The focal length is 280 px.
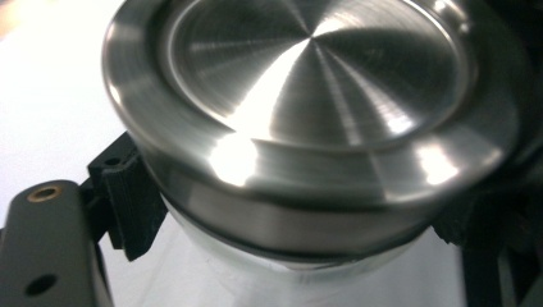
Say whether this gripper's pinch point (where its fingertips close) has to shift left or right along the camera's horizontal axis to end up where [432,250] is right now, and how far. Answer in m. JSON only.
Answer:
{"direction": "right", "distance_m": 0.114}

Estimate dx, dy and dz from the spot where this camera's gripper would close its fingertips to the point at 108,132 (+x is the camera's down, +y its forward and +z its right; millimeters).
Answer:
(-15, 145, -154)

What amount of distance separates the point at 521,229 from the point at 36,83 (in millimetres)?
385

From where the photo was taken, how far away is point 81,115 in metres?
0.263

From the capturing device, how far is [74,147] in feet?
0.794

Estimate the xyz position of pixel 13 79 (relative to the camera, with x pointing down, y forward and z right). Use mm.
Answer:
(-77, 287, -268)

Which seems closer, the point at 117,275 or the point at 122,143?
the point at 122,143

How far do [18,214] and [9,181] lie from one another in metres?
0.221

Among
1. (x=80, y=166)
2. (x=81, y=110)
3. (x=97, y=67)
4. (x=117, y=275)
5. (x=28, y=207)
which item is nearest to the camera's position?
(x=28, y=207)

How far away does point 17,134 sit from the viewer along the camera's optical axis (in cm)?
24.7

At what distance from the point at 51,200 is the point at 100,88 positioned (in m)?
0.264

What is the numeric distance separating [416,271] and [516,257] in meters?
0.148

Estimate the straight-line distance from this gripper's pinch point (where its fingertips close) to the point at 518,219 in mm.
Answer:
71

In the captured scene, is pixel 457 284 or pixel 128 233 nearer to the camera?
pixel 128 233

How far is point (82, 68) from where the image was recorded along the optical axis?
302 millimetres

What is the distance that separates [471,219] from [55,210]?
10.3cm

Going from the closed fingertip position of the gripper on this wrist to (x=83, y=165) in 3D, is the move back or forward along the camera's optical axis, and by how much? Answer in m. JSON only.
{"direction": "forward", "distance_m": 0.124}

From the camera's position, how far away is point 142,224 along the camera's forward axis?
82 mm

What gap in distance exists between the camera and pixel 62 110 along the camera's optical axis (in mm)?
266

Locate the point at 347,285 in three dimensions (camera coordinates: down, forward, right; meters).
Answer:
(0.089, 0.186, 0.051)

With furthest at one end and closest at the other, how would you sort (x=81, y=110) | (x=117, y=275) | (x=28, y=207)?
(x=81, y=110), (x=117, y=275), (x=28, y=207)

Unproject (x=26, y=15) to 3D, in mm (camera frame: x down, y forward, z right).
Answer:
(-177, 355, -315)

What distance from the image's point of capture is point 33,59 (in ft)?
1.006

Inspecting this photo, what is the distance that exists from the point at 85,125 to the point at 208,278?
0.184m

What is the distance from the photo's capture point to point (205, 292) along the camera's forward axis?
18.1 cm

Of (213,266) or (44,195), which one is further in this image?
(213,266)

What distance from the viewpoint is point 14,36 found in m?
0.329
